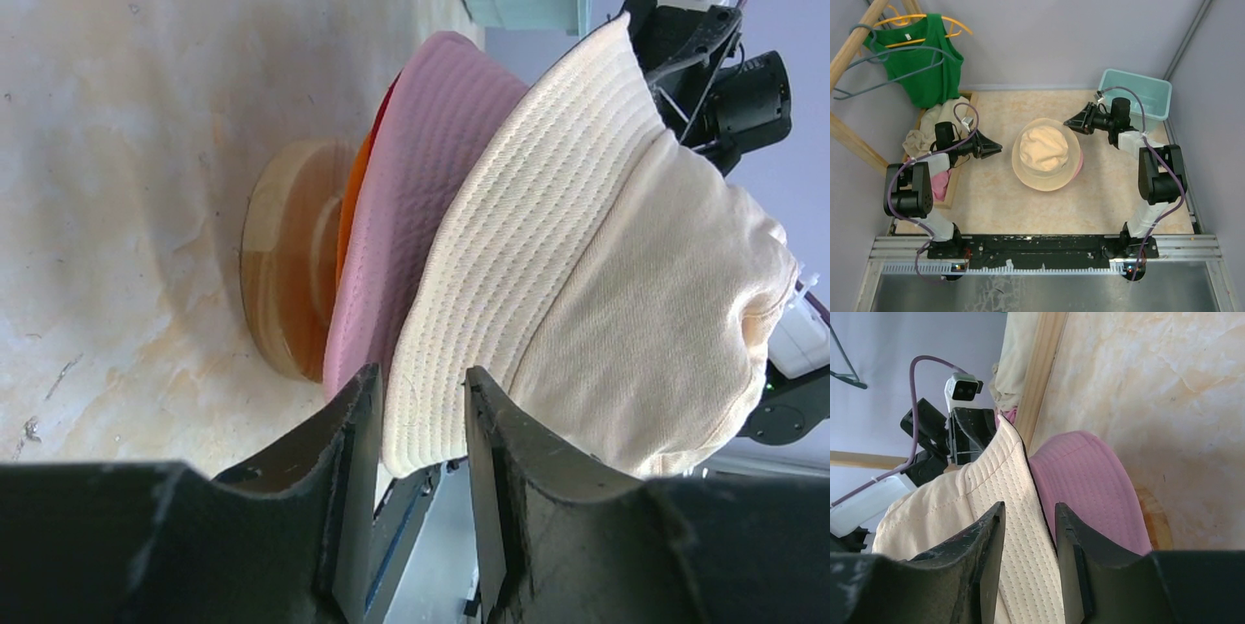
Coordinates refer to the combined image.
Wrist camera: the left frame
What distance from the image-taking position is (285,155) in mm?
273

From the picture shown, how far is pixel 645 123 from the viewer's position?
0.694 feet

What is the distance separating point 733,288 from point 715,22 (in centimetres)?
23.3

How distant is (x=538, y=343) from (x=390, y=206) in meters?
0.08

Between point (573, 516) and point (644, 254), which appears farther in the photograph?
point (644, 254)

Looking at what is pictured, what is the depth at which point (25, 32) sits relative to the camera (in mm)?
153

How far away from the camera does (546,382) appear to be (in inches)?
8.47

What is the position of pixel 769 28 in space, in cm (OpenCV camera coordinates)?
(46.6, -37.9, 67.1)

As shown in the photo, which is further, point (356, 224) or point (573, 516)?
point (356, 224)

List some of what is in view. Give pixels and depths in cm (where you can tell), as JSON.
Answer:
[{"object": "round wooden disc", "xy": [278, 259], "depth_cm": 25.6}, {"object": "red hat", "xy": [388, 102], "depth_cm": 20.2}, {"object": "orange hat", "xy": [353, 195]}]

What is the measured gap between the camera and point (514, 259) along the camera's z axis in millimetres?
195

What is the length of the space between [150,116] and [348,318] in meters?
0.11

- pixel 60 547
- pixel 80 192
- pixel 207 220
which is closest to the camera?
pixel 60 547

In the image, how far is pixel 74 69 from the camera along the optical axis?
0.17 metres

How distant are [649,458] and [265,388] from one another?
0.666 feet

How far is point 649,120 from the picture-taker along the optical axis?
0.21 m

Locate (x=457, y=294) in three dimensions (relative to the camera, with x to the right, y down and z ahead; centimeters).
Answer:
(1.4, -0.7, 19.5)

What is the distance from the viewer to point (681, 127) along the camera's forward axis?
34.2 centimetres
